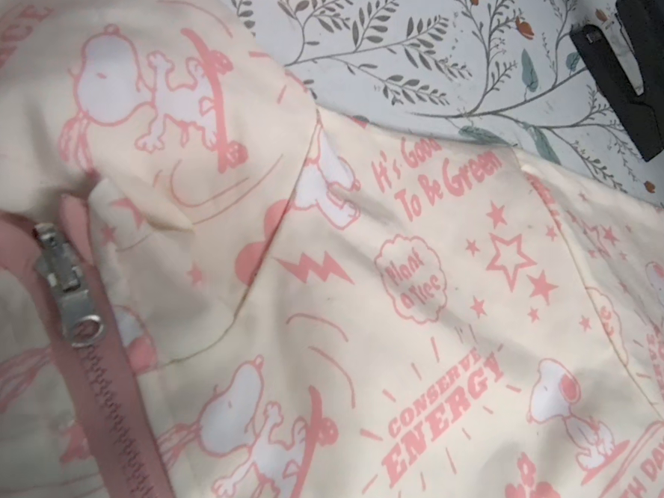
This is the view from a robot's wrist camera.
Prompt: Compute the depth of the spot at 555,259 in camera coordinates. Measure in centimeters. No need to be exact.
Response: Roughly 24cm from the viewpoint.

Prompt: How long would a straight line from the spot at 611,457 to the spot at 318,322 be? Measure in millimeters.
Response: Approximately 150mm.

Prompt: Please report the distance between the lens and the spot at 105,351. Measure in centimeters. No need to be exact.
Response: I'd say 15cm.

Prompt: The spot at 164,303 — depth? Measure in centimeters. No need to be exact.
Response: I'd say 16cm.

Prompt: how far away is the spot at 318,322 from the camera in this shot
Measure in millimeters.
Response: I'd say 178mm.

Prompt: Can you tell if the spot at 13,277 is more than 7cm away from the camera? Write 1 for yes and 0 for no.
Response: 1

